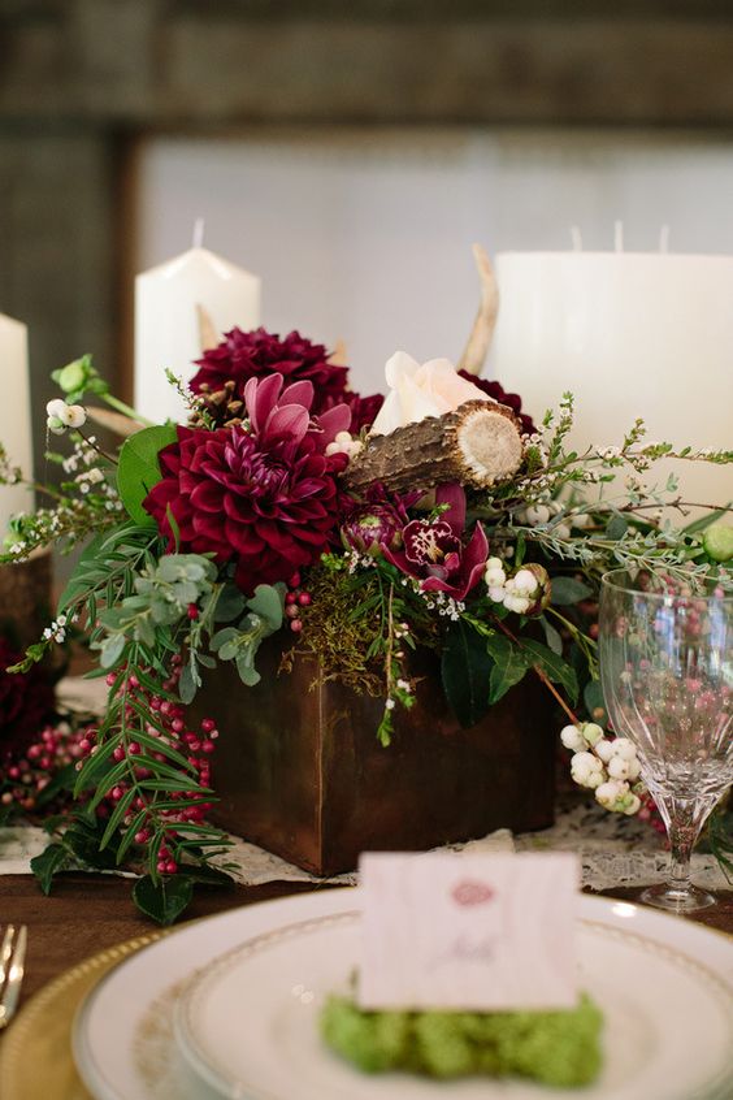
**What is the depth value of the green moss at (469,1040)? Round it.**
Around 72 centimetres.

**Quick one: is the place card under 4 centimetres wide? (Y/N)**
N

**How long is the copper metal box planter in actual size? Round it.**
Approximately 18 centimetres.

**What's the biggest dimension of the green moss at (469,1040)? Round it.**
It's about 10 centimetres long.

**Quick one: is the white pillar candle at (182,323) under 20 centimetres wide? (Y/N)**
Y

